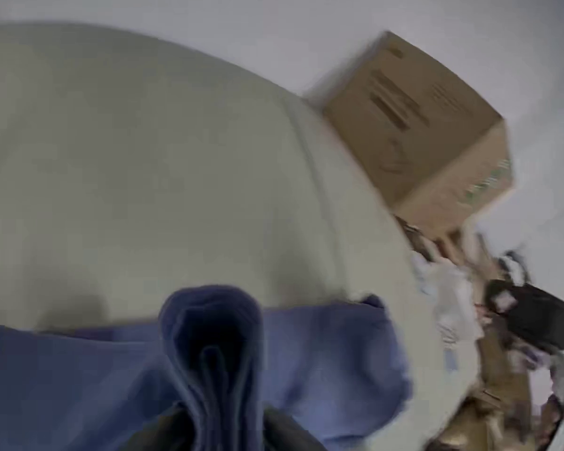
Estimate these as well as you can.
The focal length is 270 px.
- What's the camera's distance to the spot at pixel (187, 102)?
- ~0.432 m.
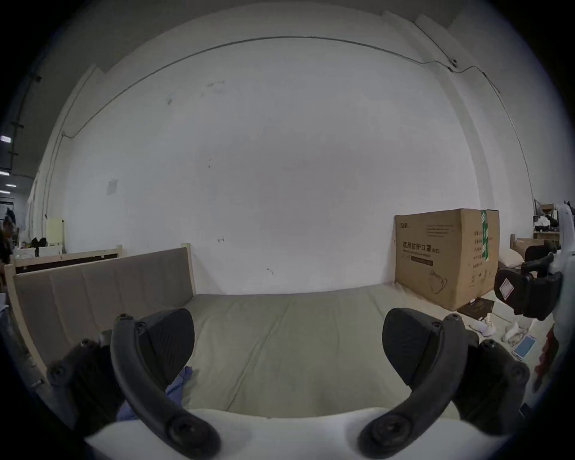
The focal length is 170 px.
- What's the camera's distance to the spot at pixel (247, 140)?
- ~1.102 m.
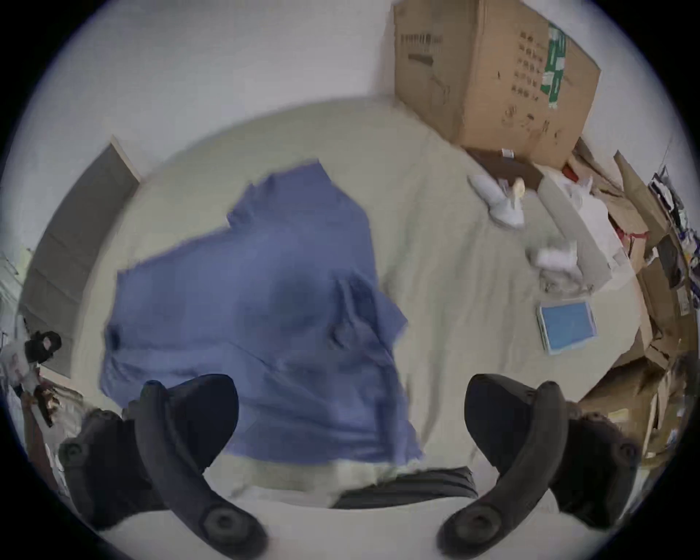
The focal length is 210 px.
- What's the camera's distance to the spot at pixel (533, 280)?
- ~0.242 m.
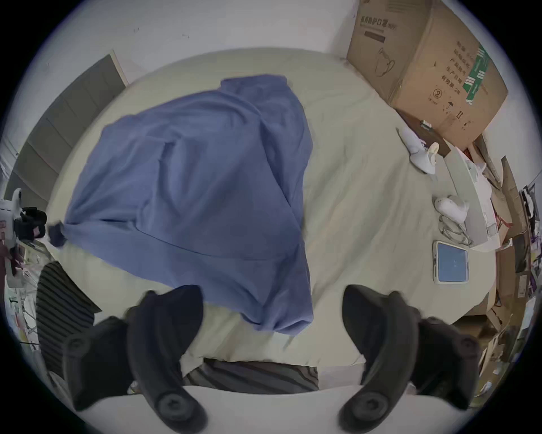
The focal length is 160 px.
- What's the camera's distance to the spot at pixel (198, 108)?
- ~0.258 m.
